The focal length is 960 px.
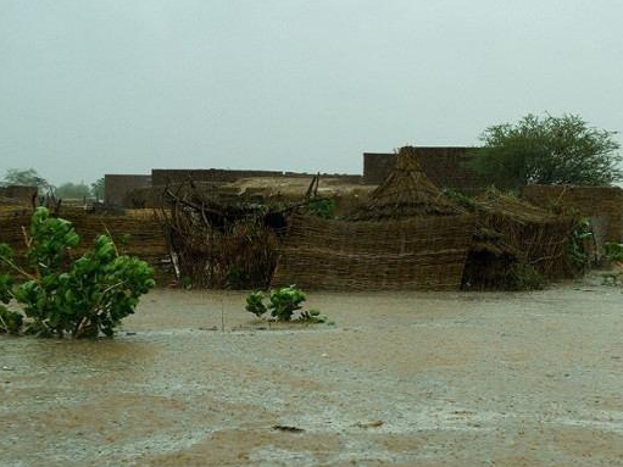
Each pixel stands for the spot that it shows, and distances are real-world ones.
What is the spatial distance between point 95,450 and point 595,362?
4157 millimetres

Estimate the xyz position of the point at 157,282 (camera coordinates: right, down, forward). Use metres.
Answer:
(-2.30, 0.73, 14.58)

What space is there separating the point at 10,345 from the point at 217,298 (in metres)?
5.29

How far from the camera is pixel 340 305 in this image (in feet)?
38.6

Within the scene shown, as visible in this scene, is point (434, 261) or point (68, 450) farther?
point (434, 261)

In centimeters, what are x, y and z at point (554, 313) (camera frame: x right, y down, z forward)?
(279, 93, 1095)

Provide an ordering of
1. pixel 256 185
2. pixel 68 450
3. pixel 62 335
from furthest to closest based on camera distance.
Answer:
1. pixel 256 185
2. pixel 62 335
3. pixel 68 450

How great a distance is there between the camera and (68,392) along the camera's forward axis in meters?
5.80

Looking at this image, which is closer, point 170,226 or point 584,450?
point 584,450

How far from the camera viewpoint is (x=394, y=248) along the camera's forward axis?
45.2ft

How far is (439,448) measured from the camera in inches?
183

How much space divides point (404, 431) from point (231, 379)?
166cm

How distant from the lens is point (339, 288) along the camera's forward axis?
13.6m

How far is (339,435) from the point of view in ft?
16.0

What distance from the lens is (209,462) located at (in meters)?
4.41

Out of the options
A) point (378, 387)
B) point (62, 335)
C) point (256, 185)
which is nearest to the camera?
point (378, 387)

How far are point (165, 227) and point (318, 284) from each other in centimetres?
262

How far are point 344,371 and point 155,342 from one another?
78.9 inches

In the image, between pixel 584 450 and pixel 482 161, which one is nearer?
pixel 584 450

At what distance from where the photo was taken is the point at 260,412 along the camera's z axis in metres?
5.37

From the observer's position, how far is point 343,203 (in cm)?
2181

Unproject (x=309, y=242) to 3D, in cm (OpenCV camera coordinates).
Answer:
(-3, 12, 1373)

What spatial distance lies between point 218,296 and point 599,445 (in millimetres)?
8648
